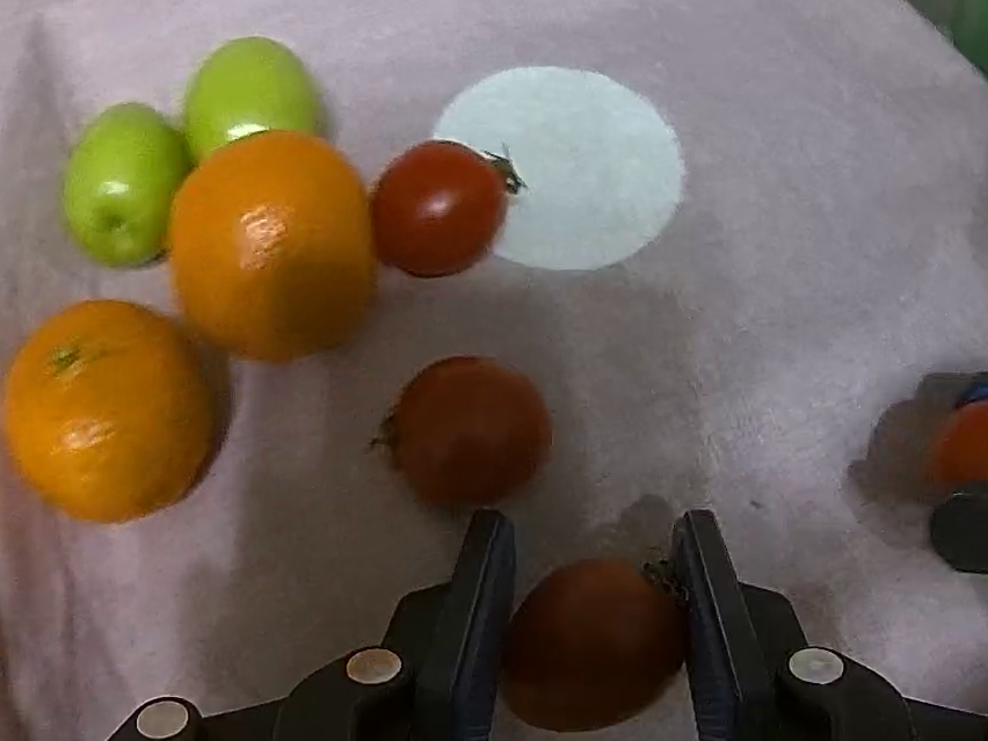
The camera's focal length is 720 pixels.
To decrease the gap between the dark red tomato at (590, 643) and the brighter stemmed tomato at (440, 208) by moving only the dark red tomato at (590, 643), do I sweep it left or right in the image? Left
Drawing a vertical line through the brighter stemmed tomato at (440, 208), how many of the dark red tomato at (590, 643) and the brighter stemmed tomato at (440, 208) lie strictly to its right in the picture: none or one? One
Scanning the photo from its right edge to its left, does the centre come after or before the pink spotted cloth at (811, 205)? After
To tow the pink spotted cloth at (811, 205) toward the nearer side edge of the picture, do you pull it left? No
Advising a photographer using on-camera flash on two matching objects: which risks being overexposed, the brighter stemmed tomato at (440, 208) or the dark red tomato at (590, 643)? The dark red tomato
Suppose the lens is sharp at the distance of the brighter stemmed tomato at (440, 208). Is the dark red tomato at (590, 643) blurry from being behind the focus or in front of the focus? In front of the focus
